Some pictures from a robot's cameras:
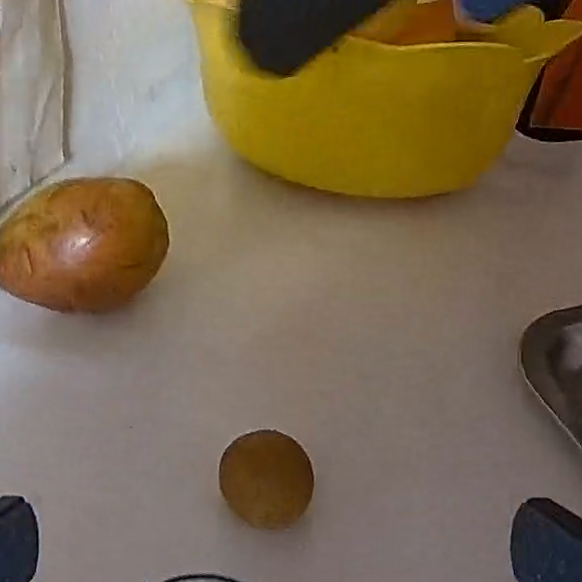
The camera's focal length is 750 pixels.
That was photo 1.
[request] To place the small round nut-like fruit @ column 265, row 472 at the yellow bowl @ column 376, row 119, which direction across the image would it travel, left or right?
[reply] right
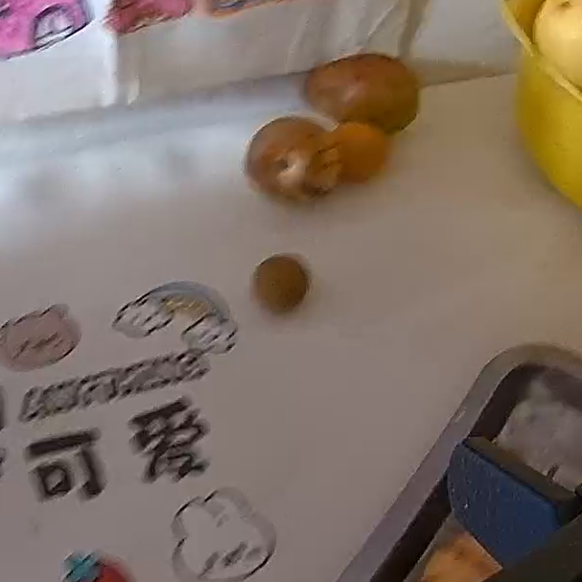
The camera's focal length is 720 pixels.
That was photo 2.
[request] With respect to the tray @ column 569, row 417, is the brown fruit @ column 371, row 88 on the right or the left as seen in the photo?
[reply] left
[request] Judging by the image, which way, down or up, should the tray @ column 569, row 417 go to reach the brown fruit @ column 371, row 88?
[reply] up
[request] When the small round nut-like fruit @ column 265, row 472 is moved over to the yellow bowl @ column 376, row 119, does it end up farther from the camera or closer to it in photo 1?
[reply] farther
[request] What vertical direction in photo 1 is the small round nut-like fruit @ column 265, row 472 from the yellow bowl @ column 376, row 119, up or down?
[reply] down
